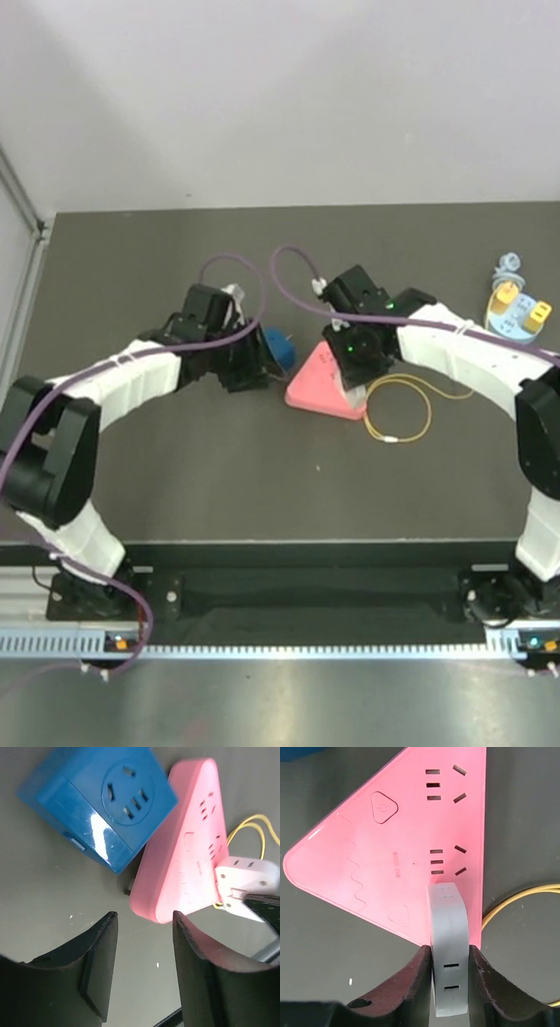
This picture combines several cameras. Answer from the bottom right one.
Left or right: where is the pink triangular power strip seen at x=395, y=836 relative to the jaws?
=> Left
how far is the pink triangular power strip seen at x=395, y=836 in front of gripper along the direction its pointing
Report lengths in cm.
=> Around 4.9 centimeters
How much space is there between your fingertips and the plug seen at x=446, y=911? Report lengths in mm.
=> Around 33 millimeters
